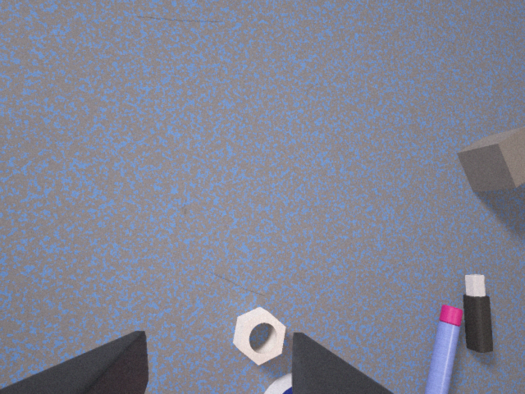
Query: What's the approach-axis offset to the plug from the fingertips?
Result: 16.0 cm
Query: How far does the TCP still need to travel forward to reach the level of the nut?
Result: 11.2 cm
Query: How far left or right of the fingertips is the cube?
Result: 17.9 cm right
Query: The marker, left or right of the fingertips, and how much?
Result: 13.6 cm right
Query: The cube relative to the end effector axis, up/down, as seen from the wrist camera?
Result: 2.4 cm up
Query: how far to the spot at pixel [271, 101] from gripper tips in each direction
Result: 1.6 cm right, 6.5 cm up, 16.5 cm forward
